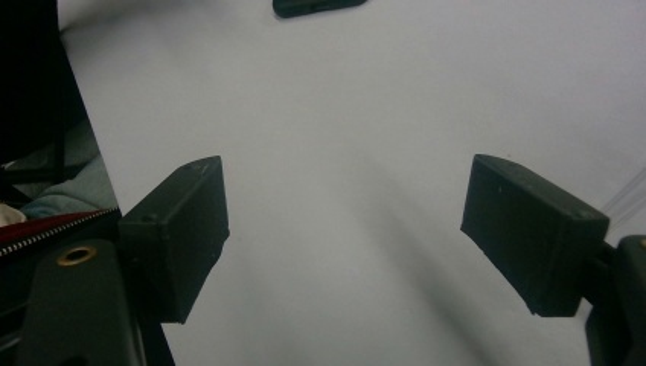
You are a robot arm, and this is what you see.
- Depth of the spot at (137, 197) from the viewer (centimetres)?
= 21.6
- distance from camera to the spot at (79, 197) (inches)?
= 11.2
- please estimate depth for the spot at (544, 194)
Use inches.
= 2.9
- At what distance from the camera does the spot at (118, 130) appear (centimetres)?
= 25.6
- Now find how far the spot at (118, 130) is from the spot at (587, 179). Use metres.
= 0.300
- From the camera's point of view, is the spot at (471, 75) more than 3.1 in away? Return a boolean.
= True
